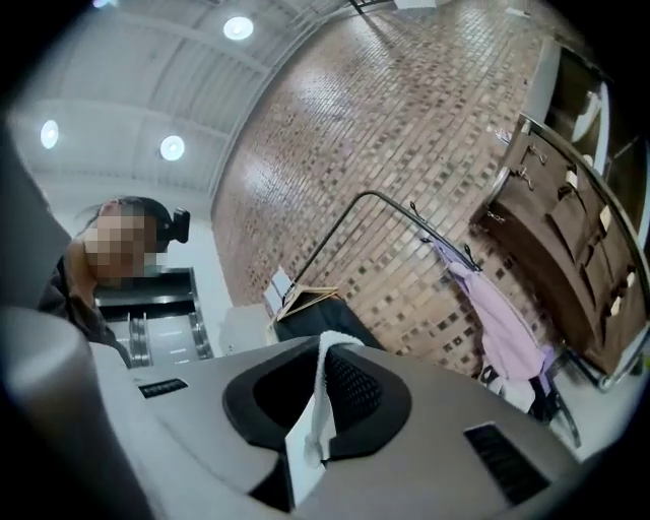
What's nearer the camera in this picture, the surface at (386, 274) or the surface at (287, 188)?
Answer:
surface at (386, 274)
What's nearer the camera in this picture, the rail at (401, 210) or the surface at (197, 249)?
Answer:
rail at (401, 210)
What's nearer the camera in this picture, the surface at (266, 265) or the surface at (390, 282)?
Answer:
surface at (390, 282)
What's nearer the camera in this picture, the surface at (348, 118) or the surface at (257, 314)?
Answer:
surface at (348, 118)
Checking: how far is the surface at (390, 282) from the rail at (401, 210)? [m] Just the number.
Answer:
0.42
